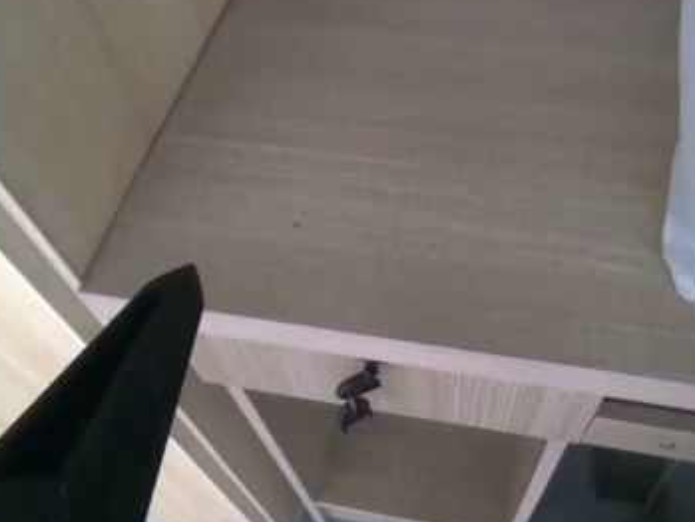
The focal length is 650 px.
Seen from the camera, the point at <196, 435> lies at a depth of 58.6 cm.
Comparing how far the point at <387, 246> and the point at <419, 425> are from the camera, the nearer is the point at <387, 246>.
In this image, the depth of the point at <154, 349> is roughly 10.9 cm.
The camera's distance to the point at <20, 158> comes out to 33.9 cm.
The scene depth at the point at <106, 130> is 40.6 cm.
